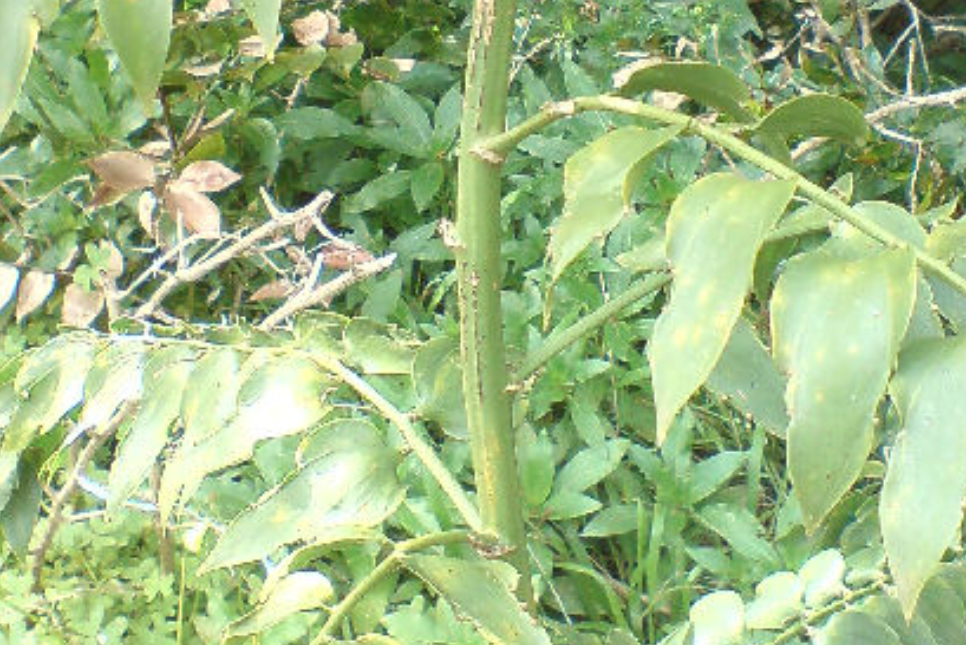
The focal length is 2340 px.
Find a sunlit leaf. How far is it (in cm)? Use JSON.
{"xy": [707, 279], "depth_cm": 43.0}
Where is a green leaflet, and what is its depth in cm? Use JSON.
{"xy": [941, 445], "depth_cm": 42.1}
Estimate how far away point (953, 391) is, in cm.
42.6
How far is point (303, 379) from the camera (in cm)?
56.6
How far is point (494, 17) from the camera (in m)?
0.539
